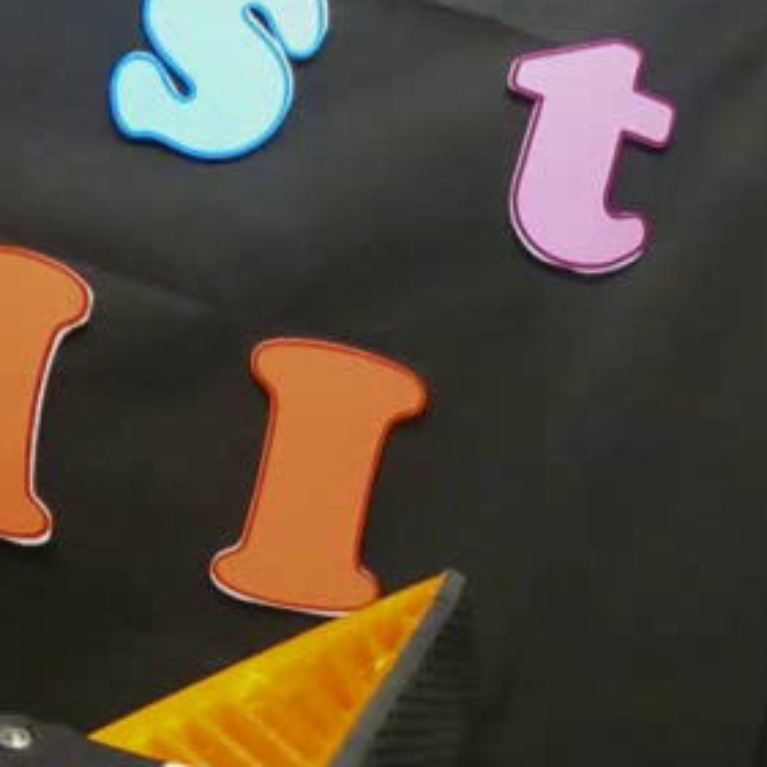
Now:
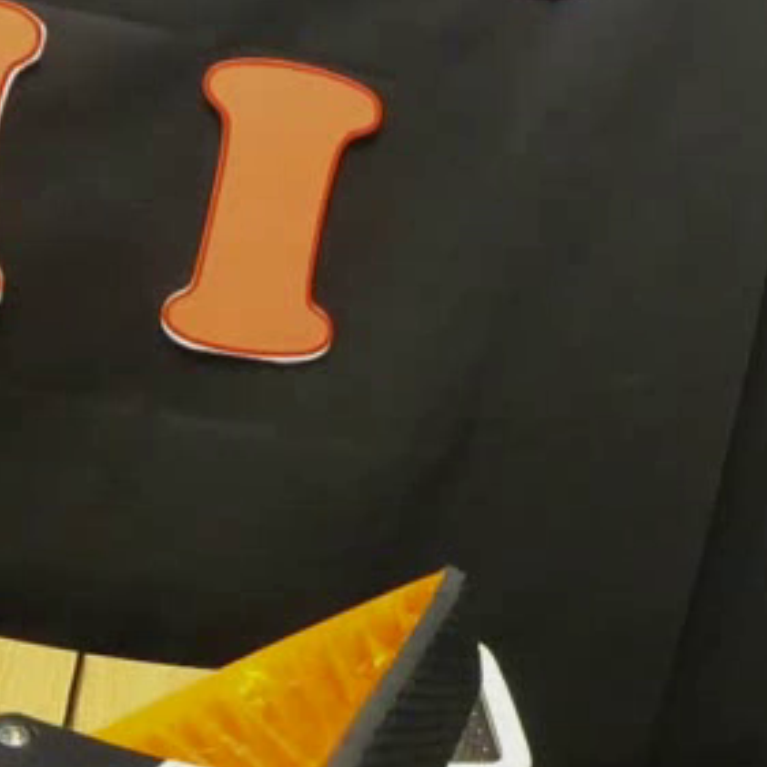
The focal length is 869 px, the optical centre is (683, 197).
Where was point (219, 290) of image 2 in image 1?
[268, 550]
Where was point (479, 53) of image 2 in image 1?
[519, 332]
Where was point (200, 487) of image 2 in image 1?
hidden
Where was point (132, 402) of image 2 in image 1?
[181, 640]
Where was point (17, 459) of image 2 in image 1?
[60, 685]
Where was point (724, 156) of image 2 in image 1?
[765, 423]
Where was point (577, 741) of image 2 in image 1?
out of view
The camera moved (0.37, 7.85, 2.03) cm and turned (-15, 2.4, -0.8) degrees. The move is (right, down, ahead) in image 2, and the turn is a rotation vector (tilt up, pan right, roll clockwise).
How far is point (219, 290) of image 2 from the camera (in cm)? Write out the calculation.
In image 1: (268, 550)
Lens distortion: too large to triangulate
Depth ~ 64.3 cm
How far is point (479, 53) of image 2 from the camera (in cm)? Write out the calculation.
In image 1: (519, 332)
Lens distortion: too large to triangulate
Depth ~ 73.8 cm
